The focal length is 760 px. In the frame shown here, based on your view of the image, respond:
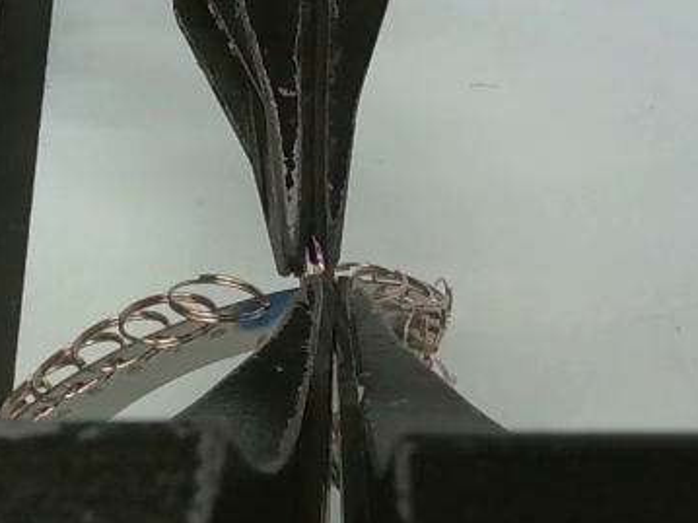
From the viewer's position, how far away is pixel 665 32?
2.239 ft

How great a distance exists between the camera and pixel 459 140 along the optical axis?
54.6 centimetres

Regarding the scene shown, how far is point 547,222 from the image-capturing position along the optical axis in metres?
0.527

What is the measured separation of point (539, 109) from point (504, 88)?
32mm

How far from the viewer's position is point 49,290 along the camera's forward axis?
0.409 m

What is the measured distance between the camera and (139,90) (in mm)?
496

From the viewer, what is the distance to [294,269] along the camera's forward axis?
7.14 inches

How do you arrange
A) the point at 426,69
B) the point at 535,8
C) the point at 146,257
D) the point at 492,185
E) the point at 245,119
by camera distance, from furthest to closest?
the point at 535,8
the point at 426,69
the point at 492,185
the point at 146,257
the point at 245,119

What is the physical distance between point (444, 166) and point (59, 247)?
0.259 metres

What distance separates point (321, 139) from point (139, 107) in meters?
0.359

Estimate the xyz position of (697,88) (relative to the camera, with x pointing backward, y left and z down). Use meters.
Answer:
(-0.651, -0.302, -0.150)

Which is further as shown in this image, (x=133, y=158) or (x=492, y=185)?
(x=492, y=185)

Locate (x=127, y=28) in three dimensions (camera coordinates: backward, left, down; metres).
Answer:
(-0.523, 0.156, -0.164)

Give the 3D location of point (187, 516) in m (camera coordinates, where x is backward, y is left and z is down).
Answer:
(-0.034, 0.007, 0.011)

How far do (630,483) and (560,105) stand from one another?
1.960ft

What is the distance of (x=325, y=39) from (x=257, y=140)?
0.034 m

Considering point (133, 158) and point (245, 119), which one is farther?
point (133, 158)

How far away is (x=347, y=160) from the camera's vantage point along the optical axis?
16.7 centimetres

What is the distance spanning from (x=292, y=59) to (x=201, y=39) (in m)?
0.048

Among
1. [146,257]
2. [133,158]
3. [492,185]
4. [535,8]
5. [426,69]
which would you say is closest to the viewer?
[146,257]

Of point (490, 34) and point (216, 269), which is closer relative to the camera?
point (216, 269)

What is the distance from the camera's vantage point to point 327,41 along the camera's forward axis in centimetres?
15.5

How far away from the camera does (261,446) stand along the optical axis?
0.073 metres
